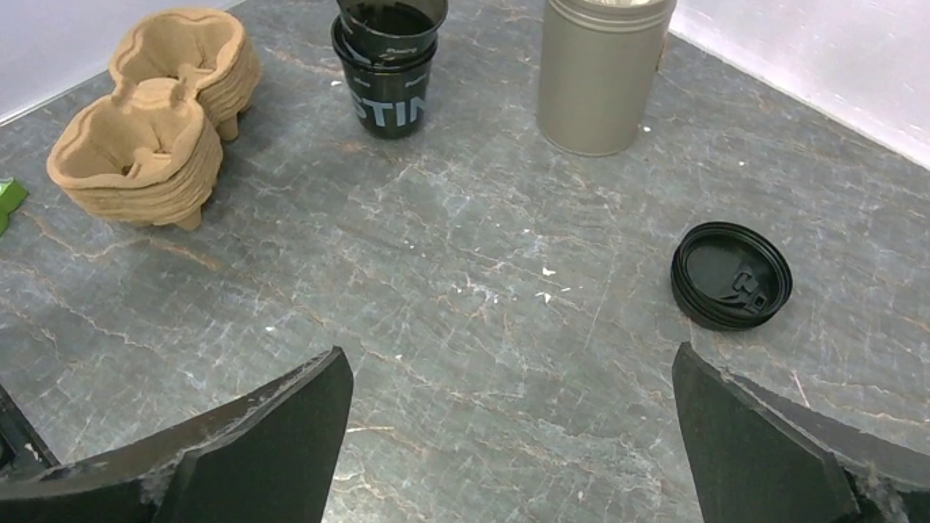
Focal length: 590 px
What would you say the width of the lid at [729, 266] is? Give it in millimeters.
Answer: Somewhere near 98 mm.
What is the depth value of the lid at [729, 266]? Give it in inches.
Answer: Estimated at 18.8 in.
